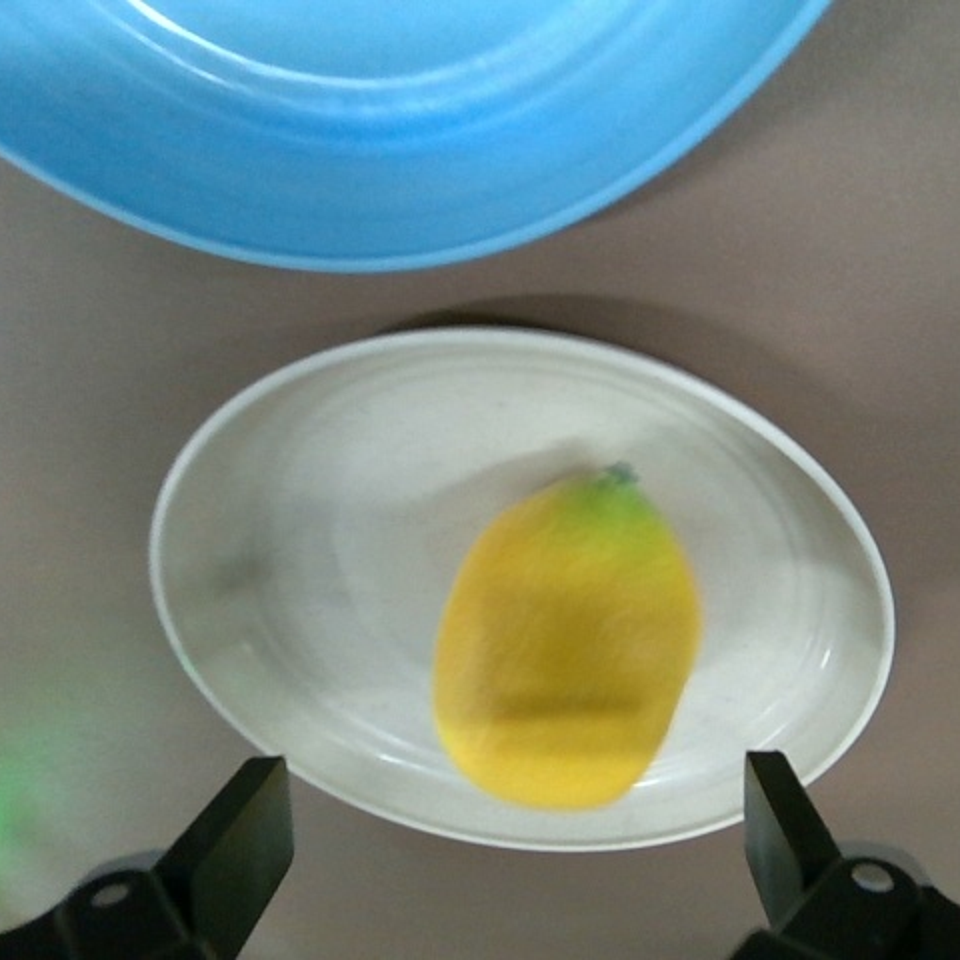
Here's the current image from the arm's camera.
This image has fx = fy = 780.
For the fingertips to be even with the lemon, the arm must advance 1.1 centimeters.
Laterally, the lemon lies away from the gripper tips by 1.0 centimeters right.
